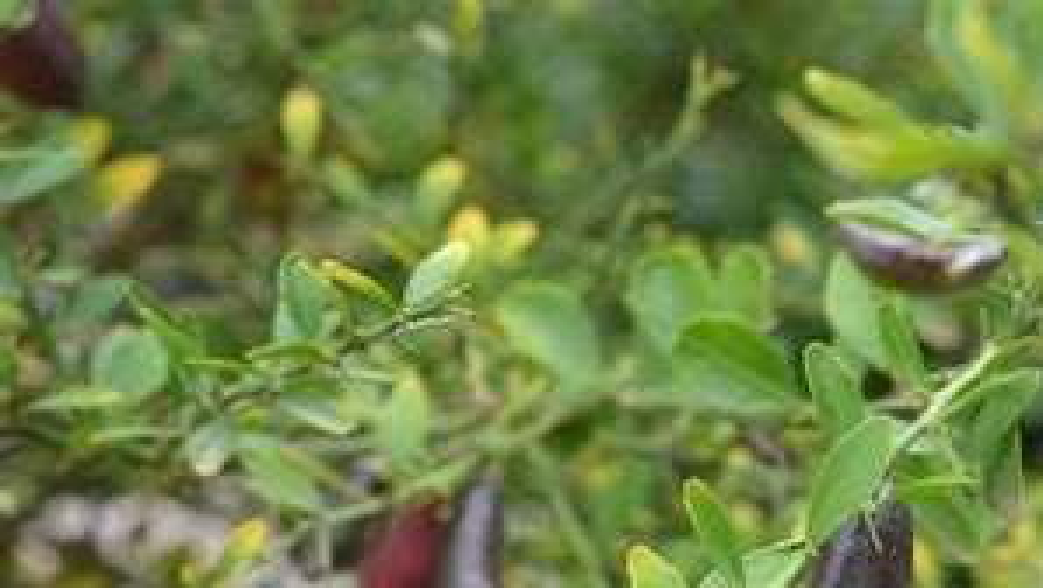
Q1. What is the longest measurement of the blurred leaf located at (736, 369)?
A1. 3.2 centimeters.

Q2. I need the width of the blurred leaf located at (736, 369).
A2. 2.0 centimeters.

Q3. In this picture, how far from the camera is the blurred leaf located at (736, 369)?
[1] 84.0 centimeters
[2] 58.6 centimeters
[3] 28.5 centimeters
[4] 40.9 centimeters
A3. [1] 84.0 centimeters

Q4. How far apart are the blurred leaf located at (736, 369) and the thin stem located at (785, 582) in real space, point to point?
[1] 24.4 centimeters
[2] 14.8 centimeters
A4. [2] 14.8 centimeters

